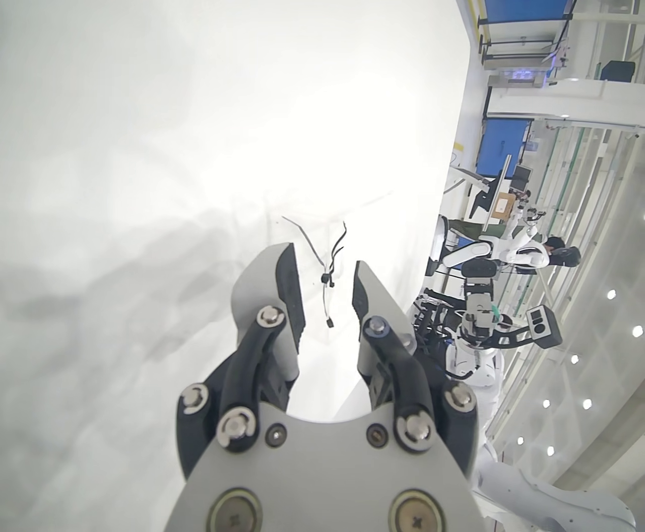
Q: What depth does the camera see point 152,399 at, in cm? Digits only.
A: 11.7
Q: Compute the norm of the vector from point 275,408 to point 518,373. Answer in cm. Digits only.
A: 666.6
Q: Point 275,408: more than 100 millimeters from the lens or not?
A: Nope
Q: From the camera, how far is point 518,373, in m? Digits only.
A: 4.874
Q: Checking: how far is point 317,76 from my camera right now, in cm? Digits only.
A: 14.6
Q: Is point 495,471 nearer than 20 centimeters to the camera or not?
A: Nope
